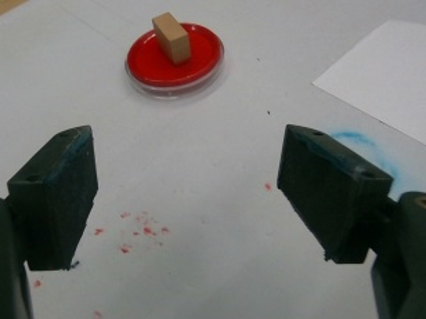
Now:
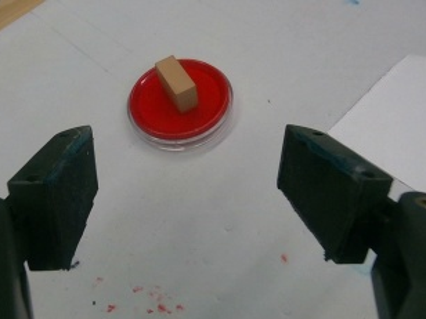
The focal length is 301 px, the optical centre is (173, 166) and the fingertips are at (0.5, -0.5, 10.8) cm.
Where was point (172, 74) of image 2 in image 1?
[167, 27]
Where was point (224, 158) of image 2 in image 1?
[214, 105]
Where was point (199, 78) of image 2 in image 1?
[193, 37]
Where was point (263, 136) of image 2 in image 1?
[252, 87]
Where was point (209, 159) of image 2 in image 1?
[200, 108]
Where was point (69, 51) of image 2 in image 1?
[75, 24]
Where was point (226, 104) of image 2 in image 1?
[217, 58]
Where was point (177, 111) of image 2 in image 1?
[171, 62]
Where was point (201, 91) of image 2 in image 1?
[194, 47]
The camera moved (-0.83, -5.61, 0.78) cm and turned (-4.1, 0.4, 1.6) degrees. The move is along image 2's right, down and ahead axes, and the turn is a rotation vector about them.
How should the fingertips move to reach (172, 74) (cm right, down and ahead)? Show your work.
In image 1: (167, 27)
Lens distortion: small
With the camera's turn undone = (167, 27) rotated by (4.1, -0.4, -1.6) degrees = (160, 0)
Shift in y = 0 - 74 = -74 px
Pixels from centre = 0 - 166 = -166 px
Depth = (focal length * move down - pixels from centre * move ahead) / shift = (301 * (-5.61) - (-166) * 0.78) / (-74) = (-1688.61 - (-129.48)) / (-74) = -1559.13 / (-74) = 21.1 cm
Right of the camera = (x - centre x) * depth / focal length = (172 - 173) * 21.1 / 301 = -0.1 cm
Down from the camera = (y - centre y) * depth / focal length = (74 - 166) * 21.1 / 301 = -6.4 cm
Offset = (right, down, depth) - fingertips = (-0.1, -6.4, 21.1) - (0.5, -0.5, 10.8) = (-0.6, -5.9, 10.3) cm
Would the fingertips close on that exact spot? no
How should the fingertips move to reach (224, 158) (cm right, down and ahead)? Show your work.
In image 1: (214, 105)
Lens distortion: small
With the camera's turn undone = (214, 105) rotated by (4.1, -0.4, -1.6) degrees = (211, 81)
Shift in y = 81 - 158 = -77 px
Pixels from centre = 81 - 166 = -85 px
Depth = (focal length * move down - pixels from centre * move ahead) / shift = (301 * (-5.61) - (-85) * 0.78) / (-77) = (-1688.61 - (-66.3)) / (-77) = -1622.31 / (-77) = 21.1 cm
Right of the camera = (x - centre x) * depth / focal length = (224 - 173) * 21.1 / 301 = 3.6 cm
Down from the camera = (y - centre y) * depth / focal length = (158 - 166) * 21.1 / 301 = -0.6 cm
Offset = (right, down, depth) - fingertips = (3.6, -0.6, 21.1) - (0.5, -0.5, 10.8) = (3.1, -0.1, 10.3) cm
Would the fingertips close on that exact spot? no
